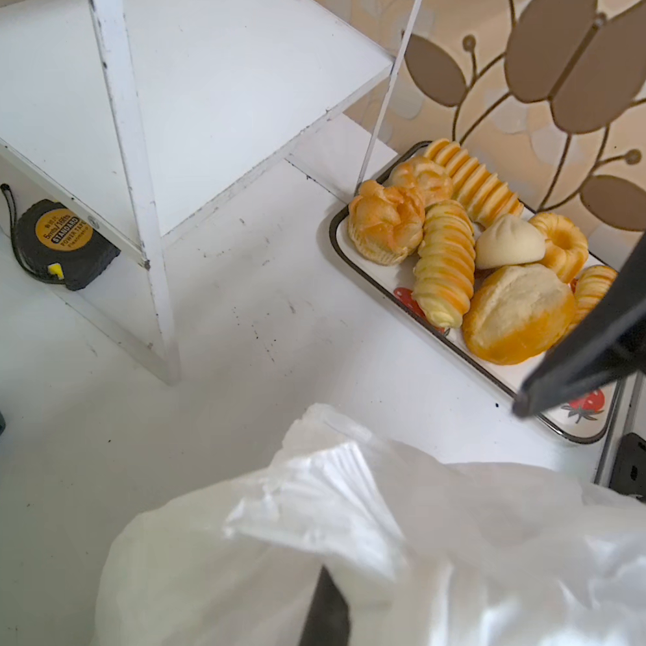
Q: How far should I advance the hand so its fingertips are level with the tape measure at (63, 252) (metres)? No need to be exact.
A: roughly 0.29 metres
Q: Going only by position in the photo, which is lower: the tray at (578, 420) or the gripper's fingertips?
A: the gripper's fingertips
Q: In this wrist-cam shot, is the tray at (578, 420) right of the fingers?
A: yes
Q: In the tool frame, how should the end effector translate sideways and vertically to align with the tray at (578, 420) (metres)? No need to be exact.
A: right by 0.24 metres, then down by 0.19 metres
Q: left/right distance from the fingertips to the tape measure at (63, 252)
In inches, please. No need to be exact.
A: left by 9 inches
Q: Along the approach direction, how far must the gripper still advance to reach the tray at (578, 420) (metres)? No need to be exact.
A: roughly 0.30 metres
